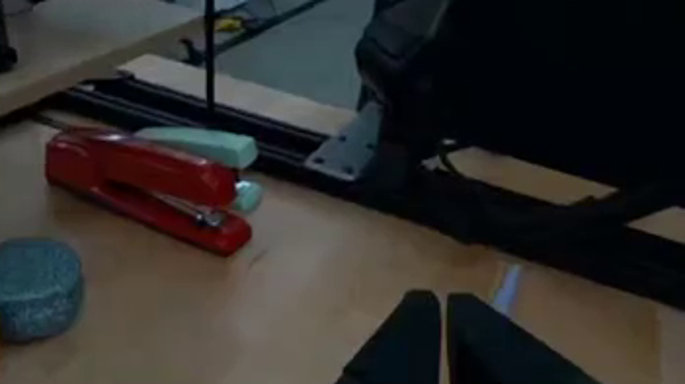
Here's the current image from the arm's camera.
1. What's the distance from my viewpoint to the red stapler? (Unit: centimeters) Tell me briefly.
Depth: 49.1 cm.
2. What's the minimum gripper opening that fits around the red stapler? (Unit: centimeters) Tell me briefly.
Around 6.3 cm across.
